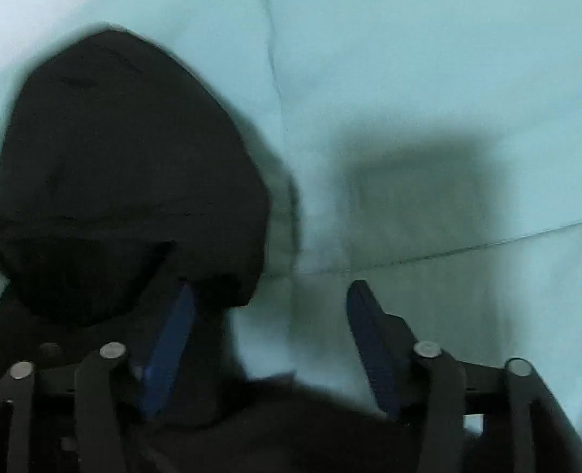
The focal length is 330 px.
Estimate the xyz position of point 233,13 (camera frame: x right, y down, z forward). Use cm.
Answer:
(-4.6, -18.6, 23.1)

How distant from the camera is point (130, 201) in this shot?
7.32 inches

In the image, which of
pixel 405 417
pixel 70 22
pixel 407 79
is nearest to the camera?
pixel 405 417

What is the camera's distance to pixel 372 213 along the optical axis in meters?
0.19

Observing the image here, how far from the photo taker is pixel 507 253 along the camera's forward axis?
153mm

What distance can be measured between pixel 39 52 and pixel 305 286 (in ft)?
1.62

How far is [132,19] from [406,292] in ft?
1.18

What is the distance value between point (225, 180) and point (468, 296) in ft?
0.50

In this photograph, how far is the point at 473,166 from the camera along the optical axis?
0.544 feet

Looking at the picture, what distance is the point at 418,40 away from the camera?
17.7 cm

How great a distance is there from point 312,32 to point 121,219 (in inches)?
7.19

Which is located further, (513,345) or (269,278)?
(269,278)

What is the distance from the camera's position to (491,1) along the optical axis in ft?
0.51

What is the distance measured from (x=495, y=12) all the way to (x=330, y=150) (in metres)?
0.16

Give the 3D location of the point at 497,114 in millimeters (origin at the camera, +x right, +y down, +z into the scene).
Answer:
(123, -68, 159)

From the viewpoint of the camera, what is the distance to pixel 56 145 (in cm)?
19.3

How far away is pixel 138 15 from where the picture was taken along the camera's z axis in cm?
26.6

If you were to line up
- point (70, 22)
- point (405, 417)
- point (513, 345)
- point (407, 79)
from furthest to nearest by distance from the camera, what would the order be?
point (70, 22)
point (407, 79)
point (513, 345)
point (405, 417)

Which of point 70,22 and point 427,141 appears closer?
point 427,141

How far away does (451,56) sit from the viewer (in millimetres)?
169

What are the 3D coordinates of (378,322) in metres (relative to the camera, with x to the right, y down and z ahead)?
(0.026, 0.026, 0.093)

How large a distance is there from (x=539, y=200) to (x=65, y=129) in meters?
0.32

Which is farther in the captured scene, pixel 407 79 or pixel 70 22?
pixel 70 22
